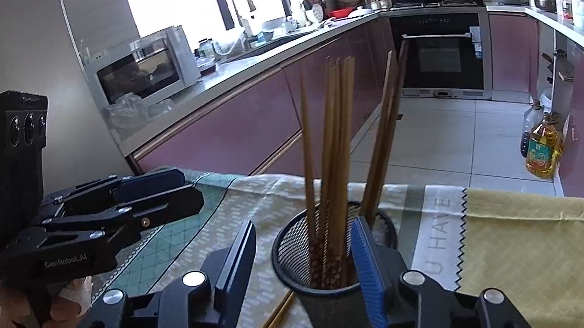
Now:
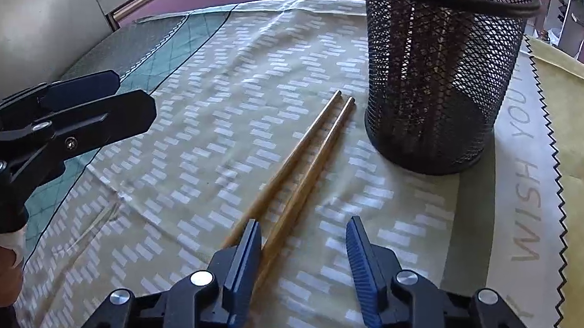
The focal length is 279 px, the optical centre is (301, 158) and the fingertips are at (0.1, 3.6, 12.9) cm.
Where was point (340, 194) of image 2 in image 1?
out of view
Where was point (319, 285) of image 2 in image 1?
out of view
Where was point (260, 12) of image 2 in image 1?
[249, 193]
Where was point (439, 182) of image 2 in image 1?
out of view
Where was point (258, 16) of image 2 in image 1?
[247, 198]
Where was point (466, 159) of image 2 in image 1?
out of view
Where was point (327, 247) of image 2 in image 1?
out of view
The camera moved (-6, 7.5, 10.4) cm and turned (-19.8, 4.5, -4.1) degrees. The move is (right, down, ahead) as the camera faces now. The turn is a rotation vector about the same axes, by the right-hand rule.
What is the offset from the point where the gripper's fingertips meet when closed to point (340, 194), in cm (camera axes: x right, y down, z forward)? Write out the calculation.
Match in image 1: out of view, so can't triangulate
Estimated depth ≈ 14.1 cm
Right of the camera = (x − centre x) × depth ÷ focal length = (340 − 301) × 14.1 ÷ 279 = 2.0 cm
Down from the camera = (y − centre y) × depth ÷ focal length = (194 − 158) × 14.1 ÷ 279 = 1.8 cm
From the fingertips = (right, down, depth) − fingertips = (2.0, 1.8, 14.1) − (0.1, 3.6, 12.9) = (1.9, -1.8, 1.2) cm
Between the fingers? no
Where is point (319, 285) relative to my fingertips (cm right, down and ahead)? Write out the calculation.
Match in image 1: out of view, so can't triangulate
Estimated depth ≈ 11.4 cm
Right of the camera ≈ 0.8 cm
Down from the camera ≈ 5.6 cm
From the fingertips = (right, down, depth) − fingertips = (0.8, 5.6, 11.4) − (0.1, 3.6, 12.9) = (0.7, 2.0, -1.5) cm
Between the fingers? maybe
